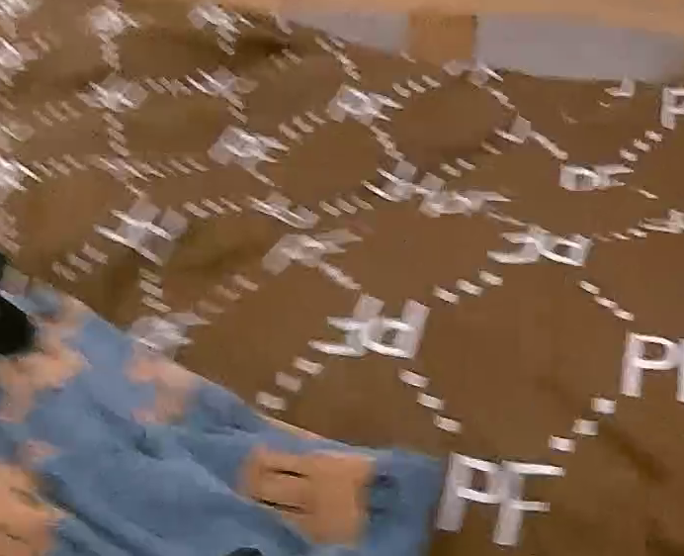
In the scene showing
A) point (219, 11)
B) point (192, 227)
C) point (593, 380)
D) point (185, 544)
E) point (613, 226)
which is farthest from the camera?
point (219, 11)

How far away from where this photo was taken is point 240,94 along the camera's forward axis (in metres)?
0.449

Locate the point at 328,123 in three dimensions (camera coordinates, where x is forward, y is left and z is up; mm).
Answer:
(430, 10, 91)

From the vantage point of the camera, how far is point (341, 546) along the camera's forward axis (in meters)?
0.184

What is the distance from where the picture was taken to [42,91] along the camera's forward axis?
1.430 feet

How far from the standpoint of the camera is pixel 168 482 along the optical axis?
192mm

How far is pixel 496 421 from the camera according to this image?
218mm

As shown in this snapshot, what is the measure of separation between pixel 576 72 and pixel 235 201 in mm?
237

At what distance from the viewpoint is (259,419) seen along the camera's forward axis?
0.724 feet

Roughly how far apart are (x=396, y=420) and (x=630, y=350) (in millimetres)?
77

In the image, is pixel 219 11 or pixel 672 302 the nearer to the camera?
pixel 672 302

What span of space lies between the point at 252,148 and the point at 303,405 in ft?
0.743

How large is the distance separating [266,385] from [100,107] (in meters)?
0.264

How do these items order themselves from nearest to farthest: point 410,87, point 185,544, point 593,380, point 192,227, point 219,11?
point 185,544, point 593,380, point 192,227, point 410,87, point 219,11

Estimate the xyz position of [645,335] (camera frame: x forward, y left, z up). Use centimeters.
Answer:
(22.2, -9.7, -1.8)

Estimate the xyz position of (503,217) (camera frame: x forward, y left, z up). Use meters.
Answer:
(0.303, -0.066, 0.026)

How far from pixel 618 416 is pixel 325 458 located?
0.087 meters

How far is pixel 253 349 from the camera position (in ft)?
0.868

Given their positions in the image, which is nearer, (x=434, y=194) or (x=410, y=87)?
(x=434, y=194)

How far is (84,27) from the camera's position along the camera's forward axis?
0.462m

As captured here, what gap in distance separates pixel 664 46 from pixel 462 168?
0.161 metres

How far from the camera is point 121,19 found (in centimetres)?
46.7

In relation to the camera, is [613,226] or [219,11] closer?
[613,226]
